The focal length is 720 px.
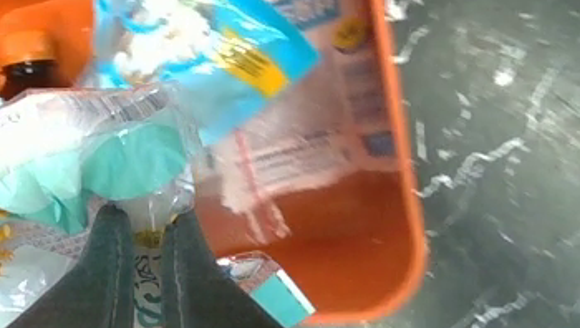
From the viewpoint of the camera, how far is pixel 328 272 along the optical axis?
0.285 meters

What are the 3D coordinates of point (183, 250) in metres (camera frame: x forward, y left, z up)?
(0.112, 0.017, -0.014)

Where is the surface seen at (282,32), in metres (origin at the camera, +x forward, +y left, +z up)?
(0.261, 0.003, 0.048)

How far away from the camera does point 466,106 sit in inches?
13.53

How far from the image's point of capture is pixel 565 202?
34.1 cm

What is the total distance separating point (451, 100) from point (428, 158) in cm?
2.8

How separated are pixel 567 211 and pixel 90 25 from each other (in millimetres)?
242

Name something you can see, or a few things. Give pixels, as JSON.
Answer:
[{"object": "clear packet", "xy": [37, 158]}]

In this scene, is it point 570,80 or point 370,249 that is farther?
point 570,80

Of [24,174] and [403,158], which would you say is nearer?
[24,174]

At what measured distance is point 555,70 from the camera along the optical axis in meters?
0.337

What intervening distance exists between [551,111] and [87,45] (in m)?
0.223

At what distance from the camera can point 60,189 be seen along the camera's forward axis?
12.6 centimetres

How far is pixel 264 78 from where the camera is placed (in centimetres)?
27.0

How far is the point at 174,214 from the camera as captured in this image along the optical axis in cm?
13.4

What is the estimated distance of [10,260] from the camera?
133 millimetres

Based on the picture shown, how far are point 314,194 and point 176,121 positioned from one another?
215mm

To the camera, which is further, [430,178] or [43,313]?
[430,178]
